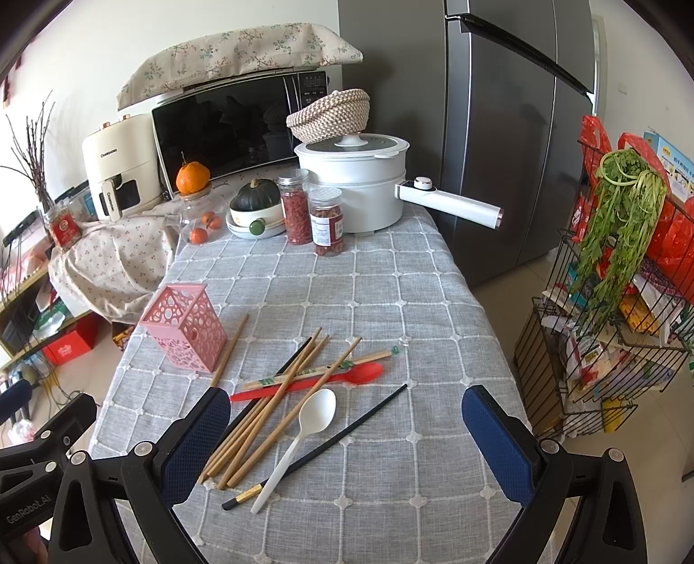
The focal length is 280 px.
[INFO] depth to the lone black chopstick @ (320, 449): 24.3 centimetres
[INFO] the fridge @ (503, 127) compared to the red spoon @ (310, 382), nearer: the red spoon
[INFO] depth of the white spoon @ (300, 435): 25.1 centimetres
[INFO] distance camera to the pink perforated utensil holder @ (185, 332): 27.8 centimetres
[INFO] distance camera to the spot at pixel (483, 513): 17.0 centimetres
